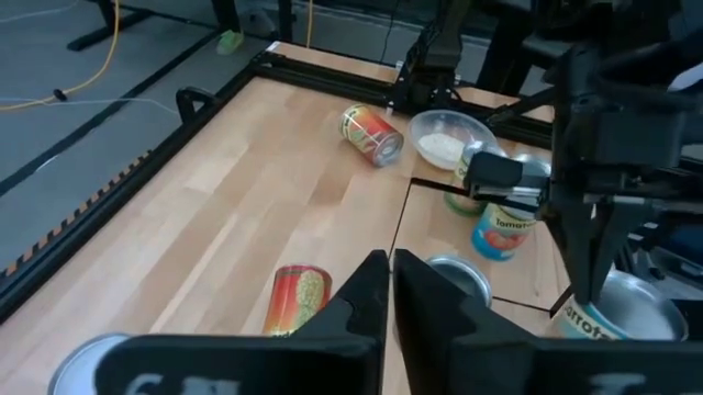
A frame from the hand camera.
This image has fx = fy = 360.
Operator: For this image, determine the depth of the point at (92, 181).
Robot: About 1622 mm
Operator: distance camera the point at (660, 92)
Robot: About 215 mm
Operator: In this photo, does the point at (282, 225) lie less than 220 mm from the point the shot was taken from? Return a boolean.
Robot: False
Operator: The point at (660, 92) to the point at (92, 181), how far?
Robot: About 1981 mm
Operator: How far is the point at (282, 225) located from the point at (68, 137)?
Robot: About 1890 mm
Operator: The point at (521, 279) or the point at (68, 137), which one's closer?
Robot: The point at (521, 279)
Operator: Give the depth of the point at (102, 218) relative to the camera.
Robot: About 475 mm
